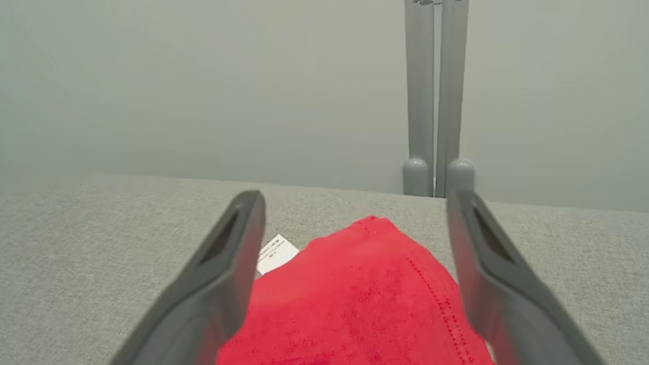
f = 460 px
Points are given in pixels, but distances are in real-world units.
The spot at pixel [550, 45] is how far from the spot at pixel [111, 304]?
54.1 cm
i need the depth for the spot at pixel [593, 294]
28.3 cm
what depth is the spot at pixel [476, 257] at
8.7 cm
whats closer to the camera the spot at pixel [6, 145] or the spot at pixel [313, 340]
The spot at pixel [313, 340]
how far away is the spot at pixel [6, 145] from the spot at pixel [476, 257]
108.5 cm
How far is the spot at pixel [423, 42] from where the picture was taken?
58.8 cm
